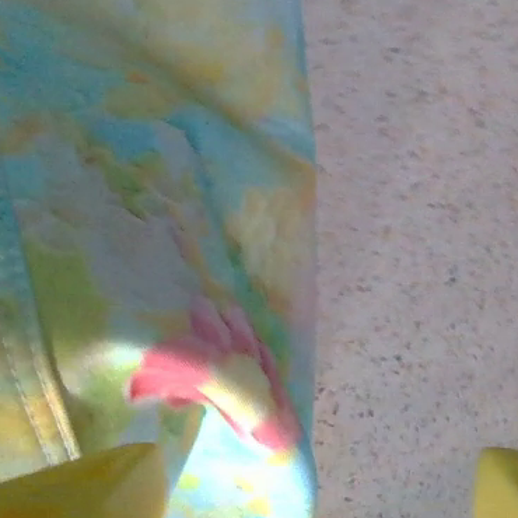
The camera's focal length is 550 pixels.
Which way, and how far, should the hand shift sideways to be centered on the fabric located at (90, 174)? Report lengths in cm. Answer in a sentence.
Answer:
Centering the tool tip on the fabric located at (90, 174) calls for a sideways translation of 5.4 centimetres left.
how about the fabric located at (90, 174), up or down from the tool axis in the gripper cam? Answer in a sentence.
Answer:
For the jaws to point directly at the fabric located at (90, 174), the camera frame direction is up.
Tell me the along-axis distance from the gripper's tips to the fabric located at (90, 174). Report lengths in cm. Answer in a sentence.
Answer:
The fingertips would draw even with the fabric located at (90, 174) after a forward move of 5.6 centimetres.
